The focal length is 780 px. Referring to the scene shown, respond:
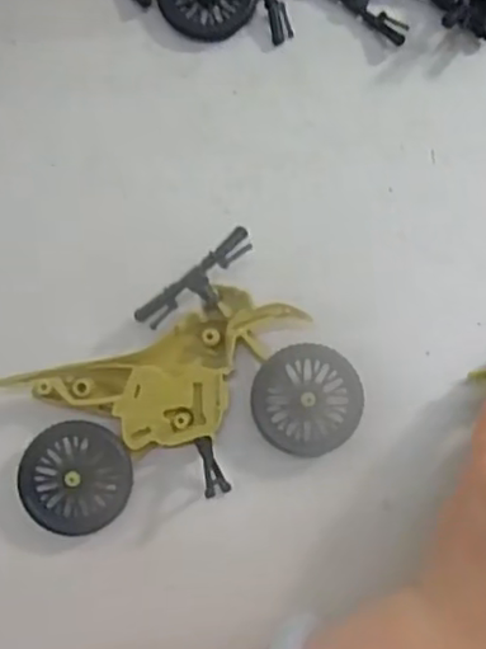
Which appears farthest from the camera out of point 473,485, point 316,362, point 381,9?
point 381,9

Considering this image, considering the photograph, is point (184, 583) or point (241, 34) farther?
point (241, 34)

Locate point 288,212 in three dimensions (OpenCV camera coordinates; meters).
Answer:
(0.017, -0.042, 0.291)

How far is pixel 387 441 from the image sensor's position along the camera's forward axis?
0.276 m

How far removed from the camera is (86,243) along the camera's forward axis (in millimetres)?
294

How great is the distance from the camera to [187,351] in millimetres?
280

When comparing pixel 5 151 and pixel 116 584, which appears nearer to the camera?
pixel 116 584

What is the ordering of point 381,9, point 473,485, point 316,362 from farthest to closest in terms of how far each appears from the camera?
point 381,9, point 316,362, point 473,485

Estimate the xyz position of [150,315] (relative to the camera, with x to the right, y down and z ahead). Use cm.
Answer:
(-3.2, -0.3, 27.7)

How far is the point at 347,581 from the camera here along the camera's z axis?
269 mm

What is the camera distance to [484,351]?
0.277 meters

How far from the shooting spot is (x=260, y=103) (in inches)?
11.76

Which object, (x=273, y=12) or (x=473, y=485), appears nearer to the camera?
(x=473, y=485)

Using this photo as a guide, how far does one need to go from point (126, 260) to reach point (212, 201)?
0.126ft

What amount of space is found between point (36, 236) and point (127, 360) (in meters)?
0.061

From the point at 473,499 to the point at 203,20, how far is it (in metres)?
0.203

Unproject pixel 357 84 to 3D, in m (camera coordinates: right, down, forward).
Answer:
(0.044, -0.092, 0.297)

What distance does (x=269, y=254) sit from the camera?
11.39 inches

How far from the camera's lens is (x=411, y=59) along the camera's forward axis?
0.976ft

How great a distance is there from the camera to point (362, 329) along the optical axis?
0.285 meters

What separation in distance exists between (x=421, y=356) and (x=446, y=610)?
0.308 ft

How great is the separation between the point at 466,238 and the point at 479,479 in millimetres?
99

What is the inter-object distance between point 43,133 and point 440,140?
150 millimetres
